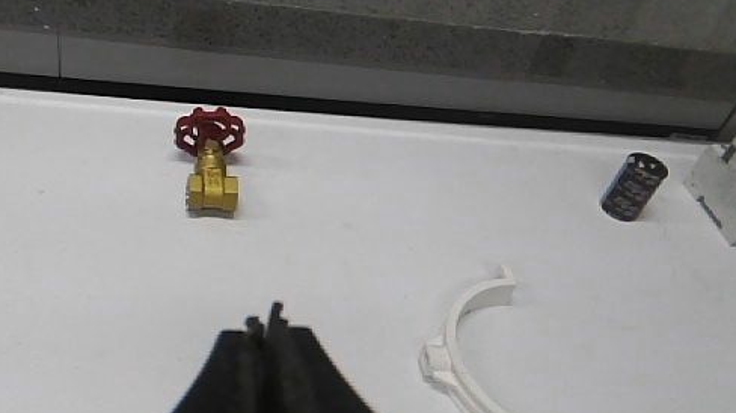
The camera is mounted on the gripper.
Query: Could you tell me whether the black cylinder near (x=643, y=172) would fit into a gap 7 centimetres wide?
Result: Yes
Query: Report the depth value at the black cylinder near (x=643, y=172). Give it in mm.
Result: Maybe 554 millimetres.
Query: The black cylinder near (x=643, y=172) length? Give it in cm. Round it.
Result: Roughly 5 centimetres.
